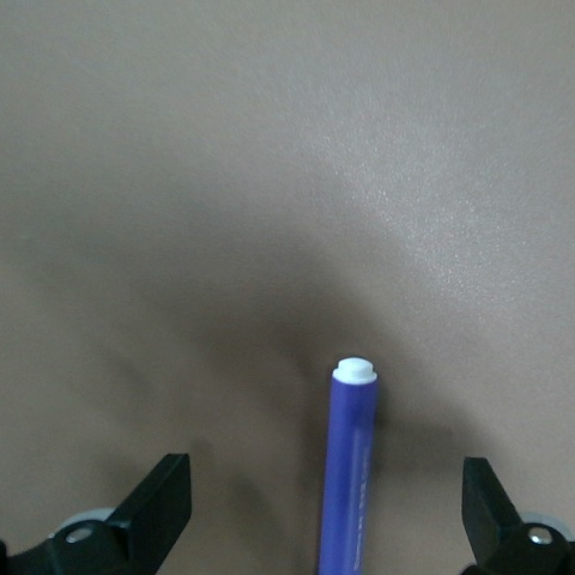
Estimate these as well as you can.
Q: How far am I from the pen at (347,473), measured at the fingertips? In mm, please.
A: roughly 8 millimeters
